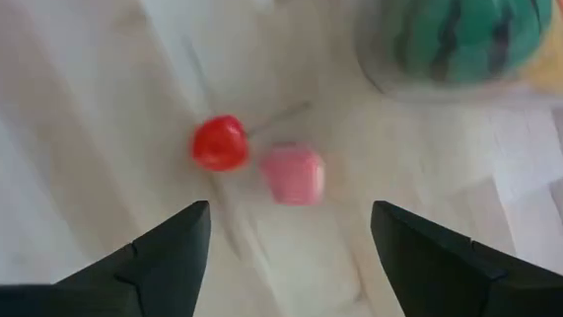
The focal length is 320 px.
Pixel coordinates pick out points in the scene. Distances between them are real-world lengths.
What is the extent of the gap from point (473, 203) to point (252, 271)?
0.124m

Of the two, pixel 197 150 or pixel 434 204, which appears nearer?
pixel 197 150

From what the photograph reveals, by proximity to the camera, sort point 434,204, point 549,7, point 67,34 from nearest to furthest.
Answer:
point 549,7, point 67,34, point 434,204

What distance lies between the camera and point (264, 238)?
159 millimetres

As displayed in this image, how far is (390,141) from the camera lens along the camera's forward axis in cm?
16.6

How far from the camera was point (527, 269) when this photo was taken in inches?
2.53

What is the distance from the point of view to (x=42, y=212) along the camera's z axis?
0.140m

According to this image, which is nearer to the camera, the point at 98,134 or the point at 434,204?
the point at 98,134

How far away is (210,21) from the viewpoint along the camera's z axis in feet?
0.475

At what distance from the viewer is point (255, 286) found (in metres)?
0.161

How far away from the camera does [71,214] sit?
142mm

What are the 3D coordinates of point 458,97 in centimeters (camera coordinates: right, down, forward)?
(9.2, -3.2, 16.9)

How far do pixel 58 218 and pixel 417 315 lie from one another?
0.489ft

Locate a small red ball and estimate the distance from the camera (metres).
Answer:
[219,144], 0.134 metres

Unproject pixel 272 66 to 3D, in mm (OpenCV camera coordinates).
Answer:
(-4, -43, 151)

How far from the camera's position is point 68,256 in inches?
5.65

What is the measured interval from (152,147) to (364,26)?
0.381ft

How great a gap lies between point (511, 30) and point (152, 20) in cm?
13.6
